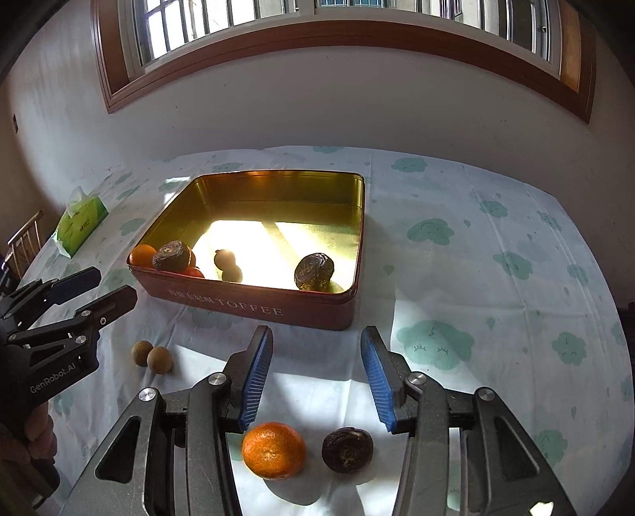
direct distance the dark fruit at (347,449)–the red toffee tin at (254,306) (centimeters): 12.9
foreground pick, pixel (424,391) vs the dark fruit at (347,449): pixel (424,391)
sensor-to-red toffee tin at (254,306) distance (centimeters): 19.3
